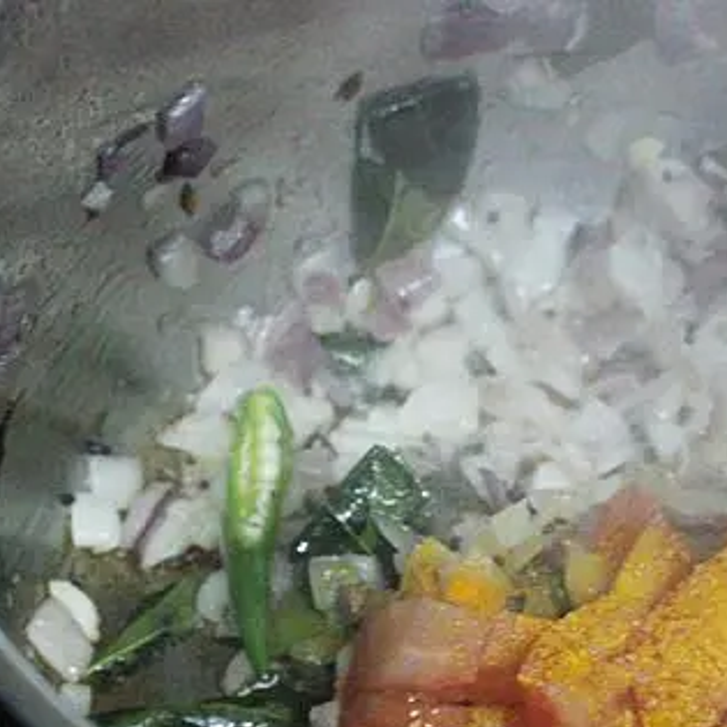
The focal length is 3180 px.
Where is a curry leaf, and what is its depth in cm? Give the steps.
Location: (409, 162)
Edge pixels: (365, 266), (446, 77)
Span in pixels = sqrt((446 - 365)^2 + (266 - 77)^2) = 206 px
True span ≈ 3.1 cm
Depth = focal length * true span / span in pixels = 3180 * 3.1 / 206 = 47.9 cm
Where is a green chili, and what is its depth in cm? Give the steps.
Location: (257, 515)
Edge pixels: (255, 672), (261, 388)
Span in pixels = sqrt((261 - 255)^2 + (672 - 388)^2) = 284 px
True span ≈ 4.1 cm
Depth = focal length * true span / span in pixels = 3180 * 4.1 / 284 = 45.9 cm
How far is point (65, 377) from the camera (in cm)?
45.7
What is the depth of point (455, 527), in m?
0.466
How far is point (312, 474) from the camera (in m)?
0.470
